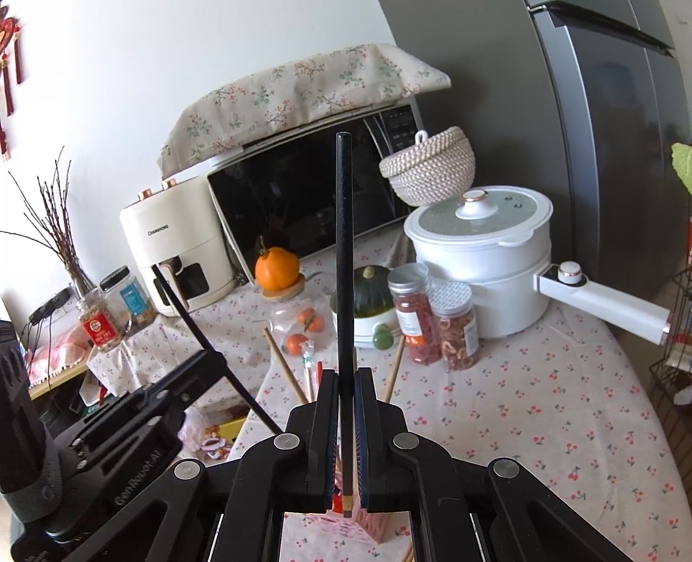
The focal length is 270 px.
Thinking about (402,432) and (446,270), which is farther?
(446,270)

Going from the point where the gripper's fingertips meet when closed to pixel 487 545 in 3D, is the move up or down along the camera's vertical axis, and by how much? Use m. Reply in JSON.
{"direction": "down", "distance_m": 0.023}

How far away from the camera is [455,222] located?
44.8 cm

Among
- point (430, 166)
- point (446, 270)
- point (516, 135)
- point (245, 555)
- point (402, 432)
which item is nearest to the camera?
point (245, 555)

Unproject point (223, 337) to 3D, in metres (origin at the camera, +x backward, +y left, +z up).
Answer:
(-0.720, 0.296, -0.112)

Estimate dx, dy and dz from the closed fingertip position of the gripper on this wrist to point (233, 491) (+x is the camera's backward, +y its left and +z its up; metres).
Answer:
(0.072, 0.026, -0.007)

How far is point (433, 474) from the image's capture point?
64 mm

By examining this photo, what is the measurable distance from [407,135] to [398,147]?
3.6cm

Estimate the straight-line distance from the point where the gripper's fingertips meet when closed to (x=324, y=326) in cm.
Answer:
51.1

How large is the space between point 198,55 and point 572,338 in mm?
1123

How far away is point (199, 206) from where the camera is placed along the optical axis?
65.7 cm

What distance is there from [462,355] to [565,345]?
0.165 meters

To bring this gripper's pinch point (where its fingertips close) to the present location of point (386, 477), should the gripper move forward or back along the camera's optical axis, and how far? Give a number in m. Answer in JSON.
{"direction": "back", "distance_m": 0.061}

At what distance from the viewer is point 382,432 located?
0.265 ft

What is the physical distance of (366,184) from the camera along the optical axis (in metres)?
0.658

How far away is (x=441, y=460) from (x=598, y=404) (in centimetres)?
38.2

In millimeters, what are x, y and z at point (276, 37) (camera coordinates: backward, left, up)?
(-714, 211, 750)

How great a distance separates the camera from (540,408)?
33.3 centimetres

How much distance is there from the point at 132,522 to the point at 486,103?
82.4 cm

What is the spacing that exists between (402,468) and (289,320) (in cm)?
52.2

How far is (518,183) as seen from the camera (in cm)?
63.9

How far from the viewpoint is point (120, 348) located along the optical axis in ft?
2.136

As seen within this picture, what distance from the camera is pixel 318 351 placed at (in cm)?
58.1

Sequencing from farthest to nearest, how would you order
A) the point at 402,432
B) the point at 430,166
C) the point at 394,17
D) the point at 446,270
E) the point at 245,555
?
the point at 394,17 > the point at 430,166 > the point at 446,270 > the point at 402,432 > the point at 245,555

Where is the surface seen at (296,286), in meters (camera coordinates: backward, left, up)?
(-0.560, 0.090, 0.007)

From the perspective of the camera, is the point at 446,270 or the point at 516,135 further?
the point at 516,135

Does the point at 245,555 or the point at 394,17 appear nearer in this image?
the point at 245,555
